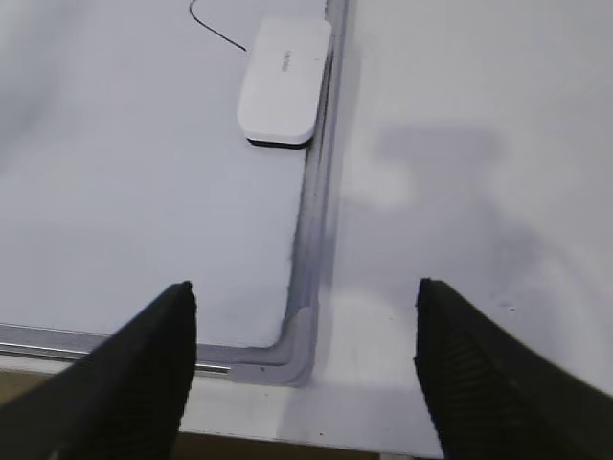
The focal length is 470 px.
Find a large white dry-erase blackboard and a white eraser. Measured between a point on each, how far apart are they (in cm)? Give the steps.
Large white dry-erase blackboard: at (137, 191), depth ≈ 36.0 cm
White eraser: at (282, 85), depth ≈ 36.7 cm
Offset across the image ≈ 13.8 cm
Depth offset = 36.7 - 36.0 = 0.7 cm
Straight-line distance = sqrt(offset across the image^2 + depth offset^2) = sqrt(13.8^2 + 0.7^2) = 13.8 cm
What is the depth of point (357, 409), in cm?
29.2
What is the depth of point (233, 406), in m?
0.293
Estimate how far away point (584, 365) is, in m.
0.301
